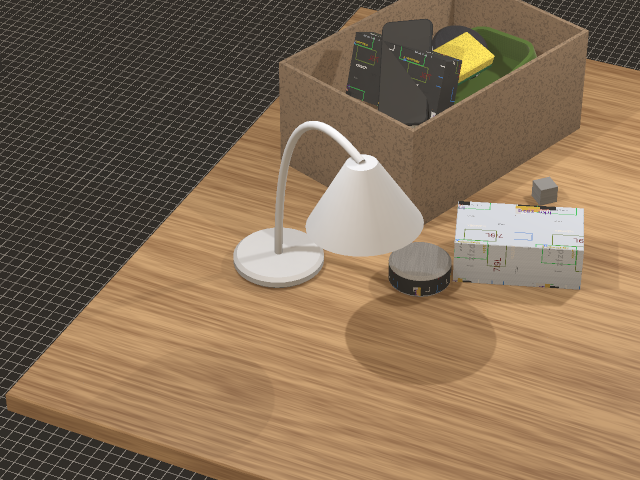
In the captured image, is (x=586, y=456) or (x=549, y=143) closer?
(x=586, y=456)

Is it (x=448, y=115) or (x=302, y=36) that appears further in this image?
(x=302, y=36)

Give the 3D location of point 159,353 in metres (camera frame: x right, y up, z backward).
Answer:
(-0.208, -0.147, -2.490)

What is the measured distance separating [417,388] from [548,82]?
1.939 ft

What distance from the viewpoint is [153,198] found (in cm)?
404.6

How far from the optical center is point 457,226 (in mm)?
2600

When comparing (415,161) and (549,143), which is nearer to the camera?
(415,161)

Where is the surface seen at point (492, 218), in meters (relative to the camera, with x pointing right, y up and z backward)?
(0.234, 0.029, -2.614)

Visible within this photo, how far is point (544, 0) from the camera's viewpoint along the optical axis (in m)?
4.722

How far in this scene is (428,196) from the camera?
8.836 feet

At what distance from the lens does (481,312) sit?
8.386ft

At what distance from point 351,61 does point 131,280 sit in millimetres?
469

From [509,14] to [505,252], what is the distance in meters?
0.495

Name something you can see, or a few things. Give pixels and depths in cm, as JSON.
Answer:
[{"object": "phone", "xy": [396, 79], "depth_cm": 272.0}, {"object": "block", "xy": [544, 191], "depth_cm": 274.0}]

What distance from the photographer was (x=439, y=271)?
8.434 ft

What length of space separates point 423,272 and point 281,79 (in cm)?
38.6

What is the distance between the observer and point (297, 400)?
2.414 m

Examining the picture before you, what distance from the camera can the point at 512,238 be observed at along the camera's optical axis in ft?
8.455
